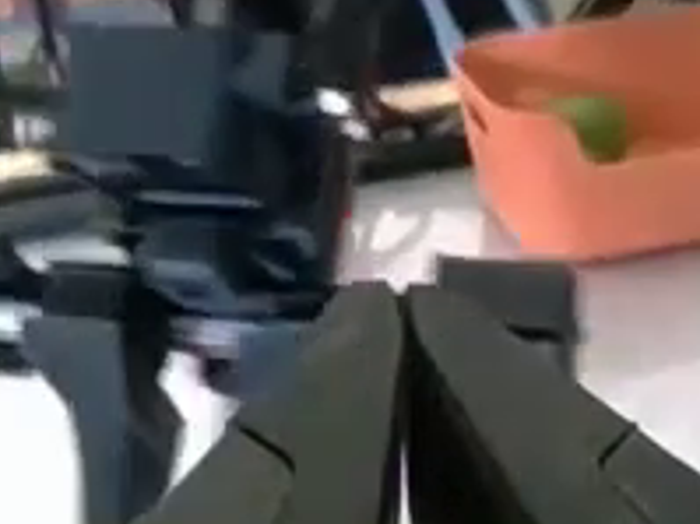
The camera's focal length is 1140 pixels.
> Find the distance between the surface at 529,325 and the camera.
25.6 cm.
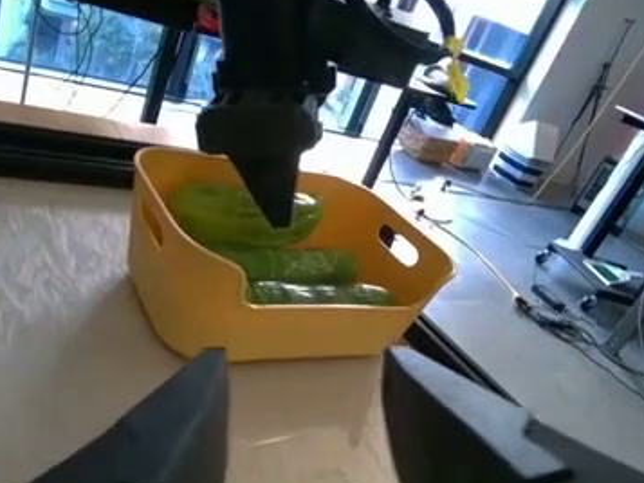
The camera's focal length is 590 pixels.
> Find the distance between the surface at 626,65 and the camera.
544.8 cm.
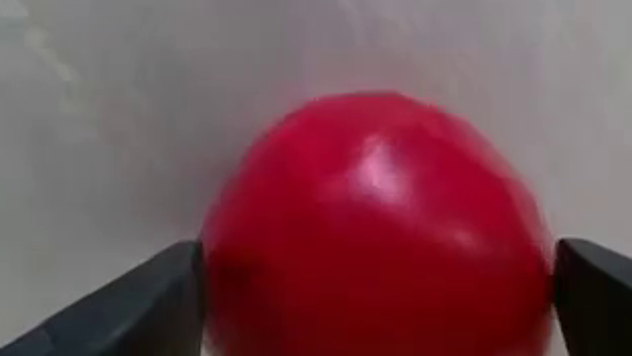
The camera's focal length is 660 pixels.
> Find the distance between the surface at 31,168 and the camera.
14.8 cm.
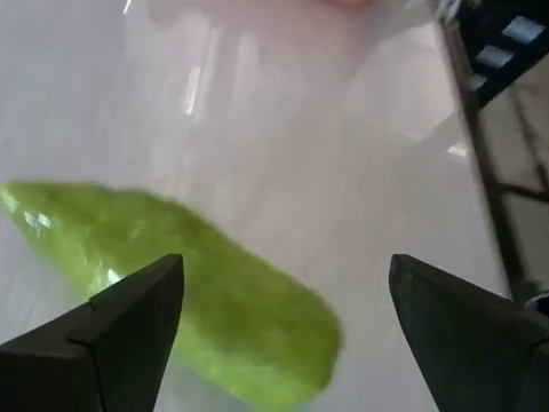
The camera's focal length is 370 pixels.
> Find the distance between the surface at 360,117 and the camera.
25.6 cm.
